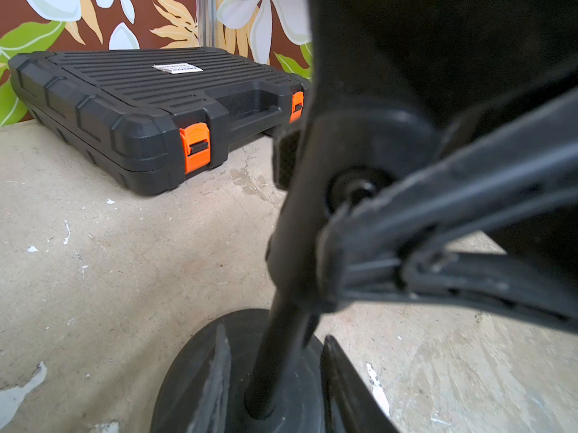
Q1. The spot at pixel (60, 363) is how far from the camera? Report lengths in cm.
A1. 14.3 centimeters, roughly.

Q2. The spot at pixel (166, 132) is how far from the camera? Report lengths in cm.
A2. 22.8 centimeters, roughly.

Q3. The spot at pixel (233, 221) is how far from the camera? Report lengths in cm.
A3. 25.9 centimeters, roughly.

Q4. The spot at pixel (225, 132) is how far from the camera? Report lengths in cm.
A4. 29.4 centimeters, roughly.

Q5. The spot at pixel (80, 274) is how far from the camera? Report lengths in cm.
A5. 18.4 centimeters, roughly.

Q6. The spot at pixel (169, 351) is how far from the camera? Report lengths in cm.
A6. 16.0 centimeters, roughly.

